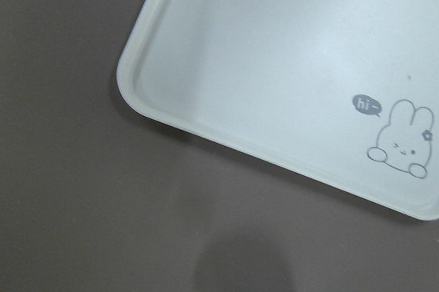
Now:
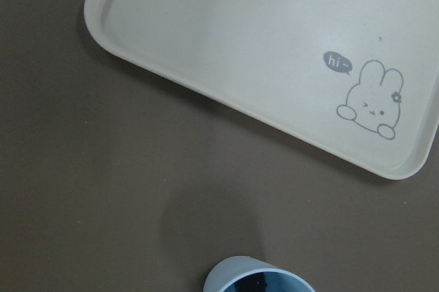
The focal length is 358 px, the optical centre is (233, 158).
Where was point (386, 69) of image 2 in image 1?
[416, 108]
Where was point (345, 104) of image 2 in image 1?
[375, 146]
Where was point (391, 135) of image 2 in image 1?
[423, 174]
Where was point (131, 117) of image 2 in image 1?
[165, 175]
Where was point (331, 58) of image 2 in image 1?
[360, 101]
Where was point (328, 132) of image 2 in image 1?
[359, 176]
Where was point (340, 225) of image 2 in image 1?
[373, 267]
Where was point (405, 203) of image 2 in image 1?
[438, 241]
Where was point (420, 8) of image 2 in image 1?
out of view
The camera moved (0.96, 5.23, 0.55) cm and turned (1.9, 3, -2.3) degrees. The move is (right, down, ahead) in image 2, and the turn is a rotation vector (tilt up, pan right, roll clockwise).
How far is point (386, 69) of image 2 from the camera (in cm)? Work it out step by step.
Match in image 1: (416, 108)
Lens distortion: small
With the camera's turn undone = (416, 108) rotated by (-1.9, -3, 2.3) degrees = (394, 128)
Parallax in y = 128 - 69 = 59 px
Pixels from centre = 128 - 158 = -30 px
Depth = (focal length × move down - pixels from centre × move ahead) / parallax = (358 × 5.23 - (-30) × 0.55) / 59 = (1872.34 - (-16.5)) / 59 = 1888.84 / 59 = 32.0 cm
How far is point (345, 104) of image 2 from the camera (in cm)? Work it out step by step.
Match in image 1: (375, 146)
Lens distortion: small
With the camera's turn undone = (375, 146) rotated by (-1.9, -3, 2.3) degrees = (354, 163)
Parallax in y = 163 - 104 = 59 px
Pixels from centre = 163 - 158 = 5 px
Depth = (focal length × move down - pixels from centre × move ahead) / parallax = (358 × 5.23 - 5 × 0.55) / 59 = (1872.34 - 2.75) / 59 = 1869.59 / 59 = 31.7 cm
